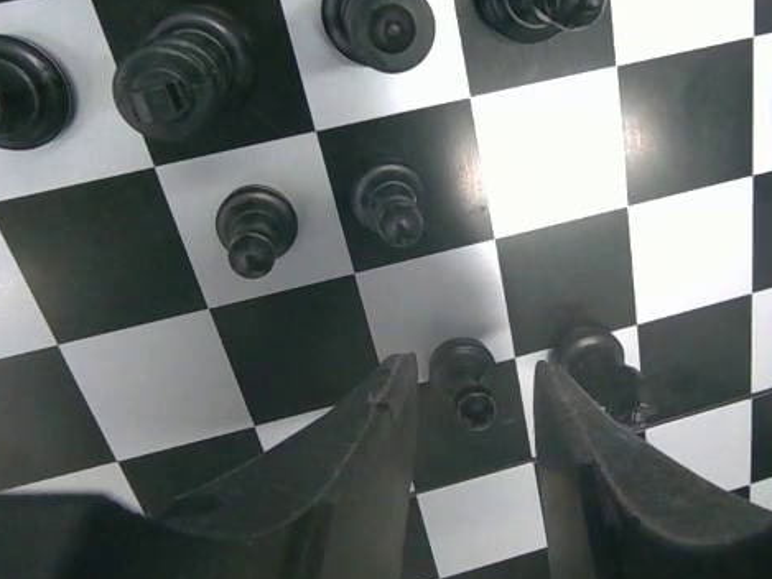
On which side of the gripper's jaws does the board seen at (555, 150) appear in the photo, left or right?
right
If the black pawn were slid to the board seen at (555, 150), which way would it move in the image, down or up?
up
